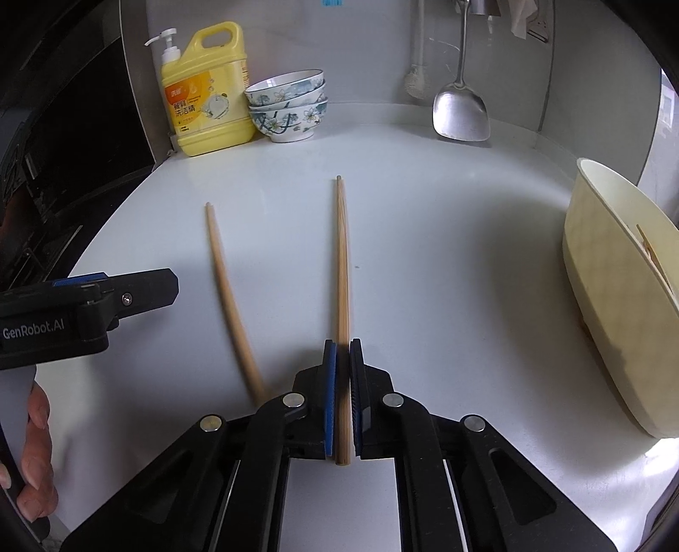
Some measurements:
<question>How far does point [131, 240] lie from the point of view of this shot, in inches? Return JSON.</question>
<answer>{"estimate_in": 8.4}</answer>
<question>Find the distance between point [285, 69] and the camera. Use inches. Return JSON.</question>
<answer>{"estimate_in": 12.2}</answer>
<question>Tell me whether point [281, 359] is closer to the camera than point [332, 408]. Return JSON.</question>
<answer>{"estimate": false}</answer>
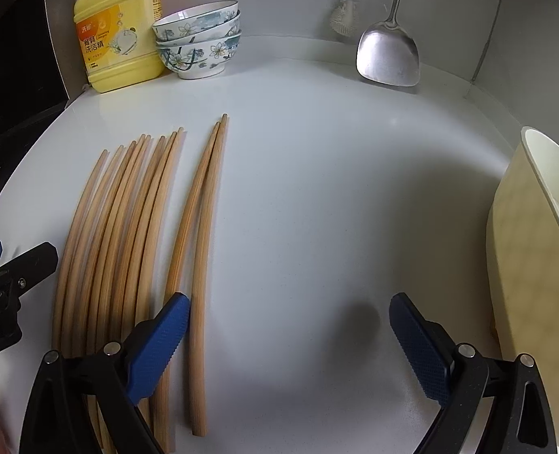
<question>How far does point [253, 340] lie from the point of view of this shot, in inches? Return JSON.</question>
<answer>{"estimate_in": 4.3}</answer>
<question>Find the distance between point [429, 78] and the camera. Use inches. Return JSON.</question>
<answer>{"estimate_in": 12.9}</answer>
<question>Tell me whether point [415, 338] is closer to the camera than point [227, 279]. Return JSON.</question>
<answer>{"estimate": true}</answer>
